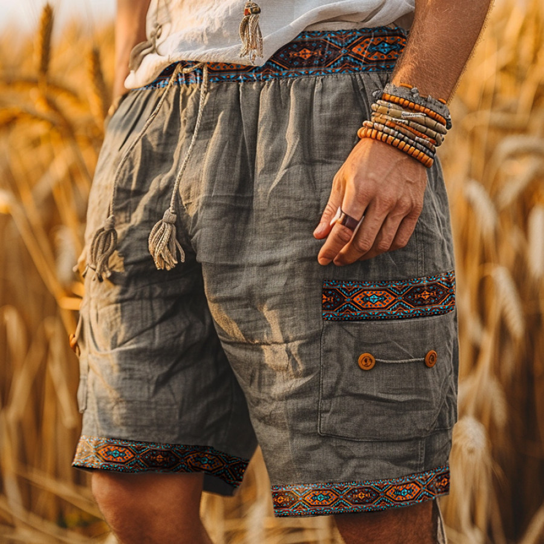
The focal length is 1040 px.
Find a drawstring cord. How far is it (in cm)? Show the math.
Position in the image: (168, 222)
Endpoints: (101, 280), (200, 62)
Apparent size = sqrt((200 - 101)**2 + (280 - 62)**2) = 239 px
Actual size ~ 24.9 cm
Depth = focal length * actual size / apparent size = 1040 * 24.9 / 239 = 108.4 cm
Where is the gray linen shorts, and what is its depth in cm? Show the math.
Position in the image: (265, 295)
Endpoints: (229, 67), (305, 513)
Apparent size = sqrt((305 - 229)**2 + (513 - 67)**2) = 452 px
Actual size ~ 45.9 cm
Depth = focal length * actual size / apparent size = 1040 * 45.9 / 452 = 105.6 cm
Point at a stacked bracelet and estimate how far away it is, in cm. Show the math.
Position in the image: (408, 122)
Endpoints: (372, 107), (443, 136)
Apparent size = sqrt((443 - 372)**2 + (136 - 107)**2) = 77 px
Actual size ~ 7.3 cm
Depth = focal length * actual size / apparent size = 1040 * 7.3 / 77 = 98.6 cm
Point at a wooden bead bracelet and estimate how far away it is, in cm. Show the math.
Position in the image: (398, 145)
Endpoints: (361, 128), (433, 162)
Apparent size = sqrt((433 - 361)**2 + (162 - 128)**2) = 80 px
Actual size ~ 7.6 cm
Depth = focal length * actual size / apparent size = 1040 * 7.6 / 80 = 98.8 cm
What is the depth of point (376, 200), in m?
0.987
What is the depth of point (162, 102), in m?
1.125
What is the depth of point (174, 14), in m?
1.130
